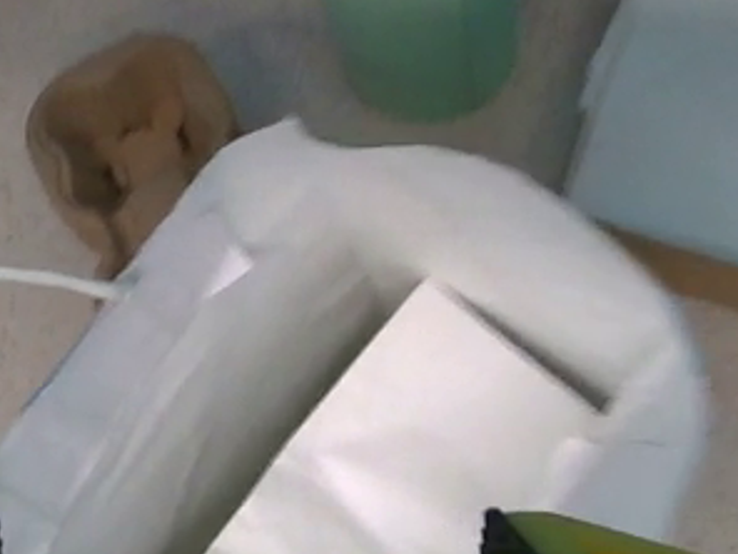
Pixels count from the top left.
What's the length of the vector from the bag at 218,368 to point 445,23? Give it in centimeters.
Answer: Approx. 23.1 cm
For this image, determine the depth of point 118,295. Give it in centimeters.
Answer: Approx. 26.8 cm
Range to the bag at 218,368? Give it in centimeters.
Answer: Approx. 33.9 cm
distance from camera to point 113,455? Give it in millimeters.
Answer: Approx. 306 mm
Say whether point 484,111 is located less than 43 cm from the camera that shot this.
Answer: Nope
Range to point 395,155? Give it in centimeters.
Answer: Approx. 26.8 cm
